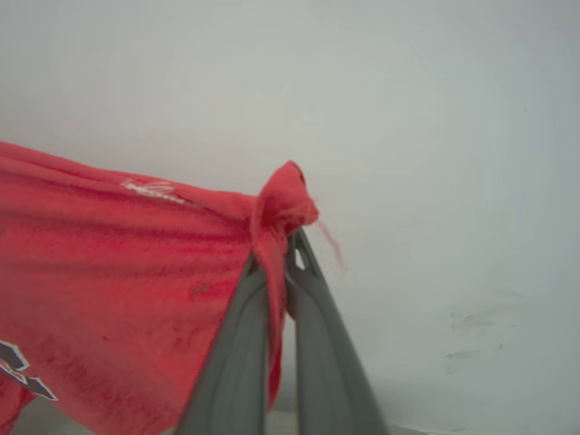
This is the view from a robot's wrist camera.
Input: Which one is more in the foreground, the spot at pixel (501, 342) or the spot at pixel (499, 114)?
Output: the spot at pixel (499, 114)
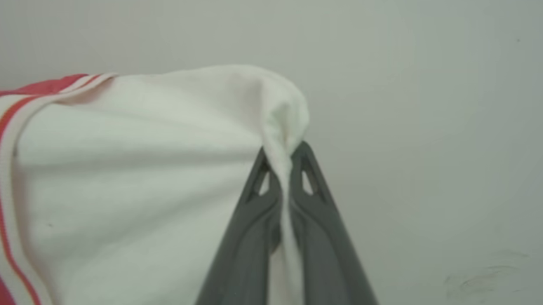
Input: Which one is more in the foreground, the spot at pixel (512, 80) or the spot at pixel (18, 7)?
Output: the spot at pixel (18, 7)
